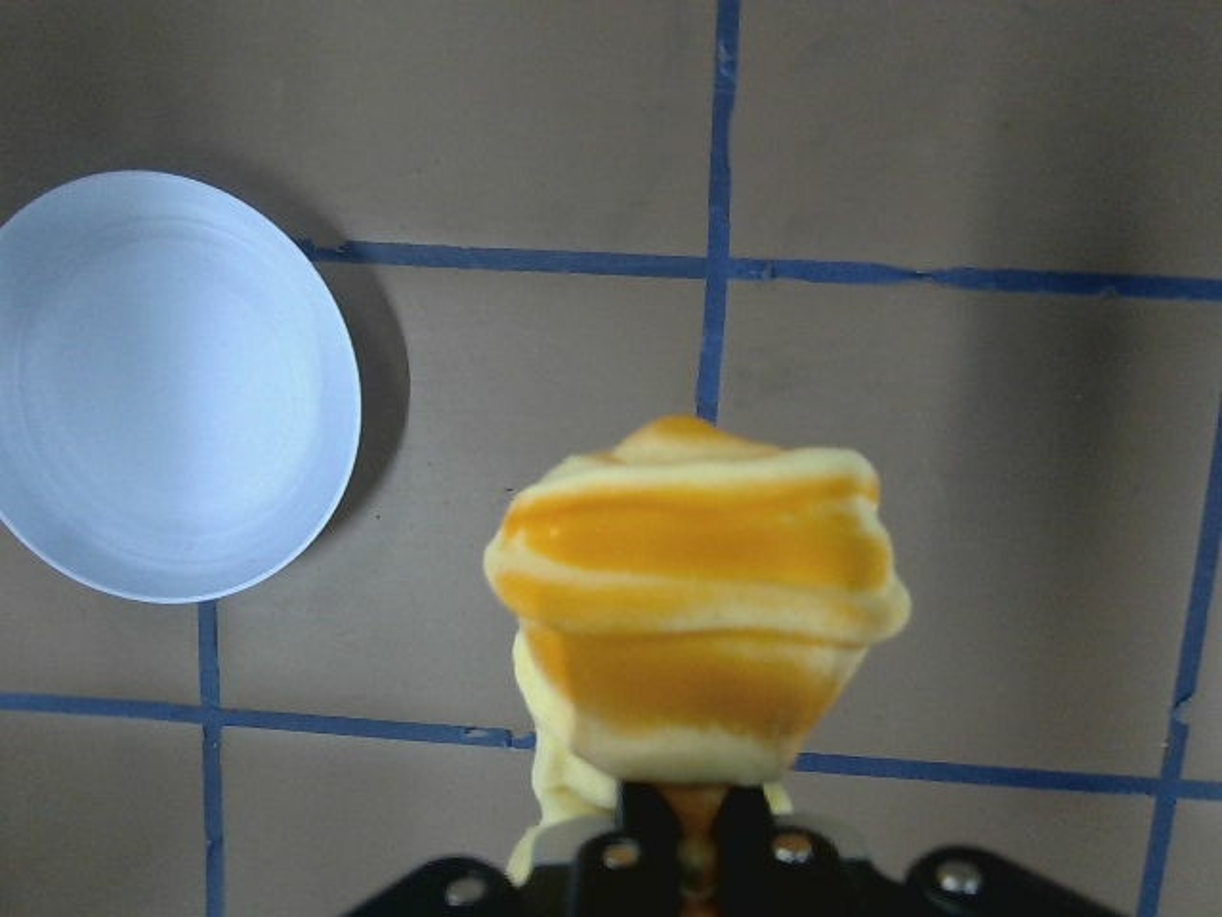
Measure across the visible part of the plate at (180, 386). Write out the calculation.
Physical size ≈ 20.0 cm
Edge pixels: (180, 178), (180, 602)
Size in the image = 602 − 178 = 424 px
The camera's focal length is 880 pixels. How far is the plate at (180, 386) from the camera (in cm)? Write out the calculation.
Distance from the camera = focal length × physical size ÷ size in the image = 880 × 20.0 ÷ 424 = 41.5 cm
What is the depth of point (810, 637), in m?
0.13
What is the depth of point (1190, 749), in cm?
43.1
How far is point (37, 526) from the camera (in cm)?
42.6
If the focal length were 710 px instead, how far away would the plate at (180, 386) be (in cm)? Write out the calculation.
Distance from the camera = focal length × physical size ÷ size in the image = 710 × 20.0 ÷ 424 = 33.5 cm
